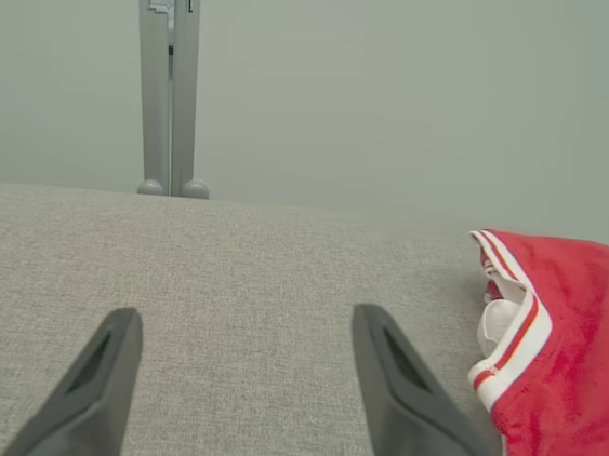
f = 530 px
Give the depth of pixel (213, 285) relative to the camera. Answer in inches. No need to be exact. ~12 inches
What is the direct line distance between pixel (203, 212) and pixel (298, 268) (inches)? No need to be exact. ~4 inches
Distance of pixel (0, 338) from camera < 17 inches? Yes
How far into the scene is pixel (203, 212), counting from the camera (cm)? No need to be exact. ~40 centimetres
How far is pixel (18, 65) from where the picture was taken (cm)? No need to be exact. ~63 centimetres
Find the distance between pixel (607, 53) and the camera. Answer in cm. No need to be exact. ~73 centimetres
